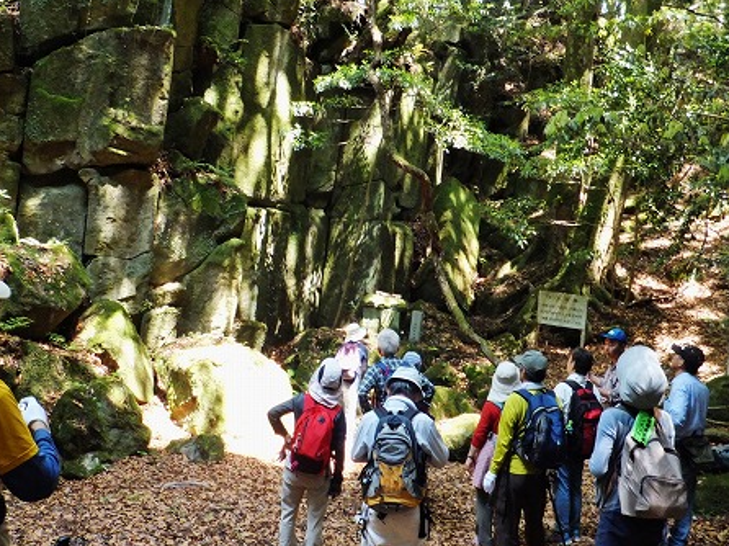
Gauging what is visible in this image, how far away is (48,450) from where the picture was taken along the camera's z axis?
2595 millimetres

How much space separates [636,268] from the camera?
19937 mm

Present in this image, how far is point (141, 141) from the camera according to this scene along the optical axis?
13202 millimetres

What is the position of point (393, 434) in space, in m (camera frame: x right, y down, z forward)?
(0.19, 1.08, 4.66)

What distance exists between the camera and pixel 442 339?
17.7 metres

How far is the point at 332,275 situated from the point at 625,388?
1438cm

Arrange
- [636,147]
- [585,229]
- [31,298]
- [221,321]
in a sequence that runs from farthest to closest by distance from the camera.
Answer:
[585,229]
[221,321]
[636,147]
[31,298]

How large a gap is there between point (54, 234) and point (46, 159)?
4.74ft

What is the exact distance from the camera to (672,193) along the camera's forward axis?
1392 centimetres

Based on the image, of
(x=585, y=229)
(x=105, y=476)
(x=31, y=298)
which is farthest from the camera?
(x=585, y=229)

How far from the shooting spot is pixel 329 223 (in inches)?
741

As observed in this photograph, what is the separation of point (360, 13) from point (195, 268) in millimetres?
8397

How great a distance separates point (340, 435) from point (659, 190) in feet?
37.1

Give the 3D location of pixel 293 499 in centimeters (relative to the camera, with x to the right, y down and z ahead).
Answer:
(-63, 198, 606)

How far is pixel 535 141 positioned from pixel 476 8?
8868 millimetres

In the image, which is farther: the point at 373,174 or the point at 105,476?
the point at 373,174

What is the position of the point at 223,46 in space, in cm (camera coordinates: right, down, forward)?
(-326, -522, 1584)

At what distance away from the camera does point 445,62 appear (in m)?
20.0

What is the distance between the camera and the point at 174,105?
14924 mm

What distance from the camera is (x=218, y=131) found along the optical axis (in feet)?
51.3

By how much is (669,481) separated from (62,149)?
1213 cm

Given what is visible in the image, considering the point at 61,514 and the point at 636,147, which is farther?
the point at 636,147

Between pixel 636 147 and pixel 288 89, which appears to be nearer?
pixel 636 147
